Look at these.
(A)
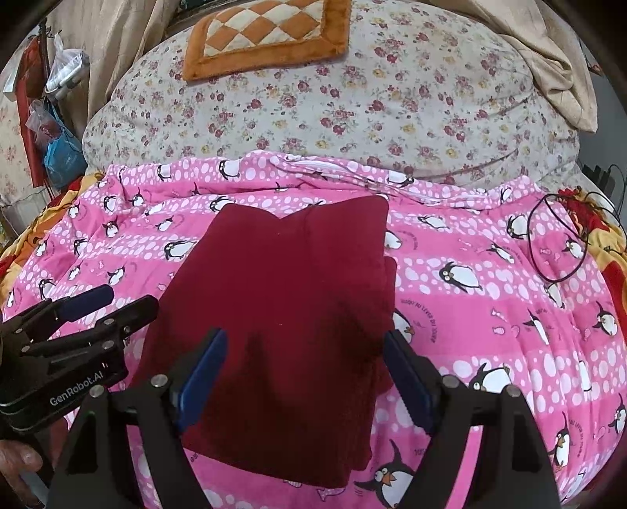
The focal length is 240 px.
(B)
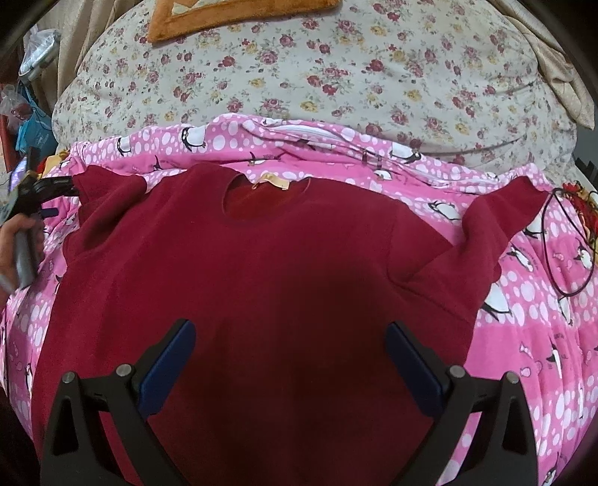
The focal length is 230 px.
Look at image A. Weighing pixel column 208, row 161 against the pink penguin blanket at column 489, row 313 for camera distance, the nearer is the pink penguin blanket at column 489, row 313.
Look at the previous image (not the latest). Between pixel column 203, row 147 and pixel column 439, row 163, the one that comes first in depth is pixel column 439, row 163.
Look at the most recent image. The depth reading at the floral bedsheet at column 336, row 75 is 11.1 in.
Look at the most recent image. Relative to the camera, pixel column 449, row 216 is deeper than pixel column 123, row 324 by 4.0 in.
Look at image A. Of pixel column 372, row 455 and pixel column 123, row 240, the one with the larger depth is pixel column 123, row 240.
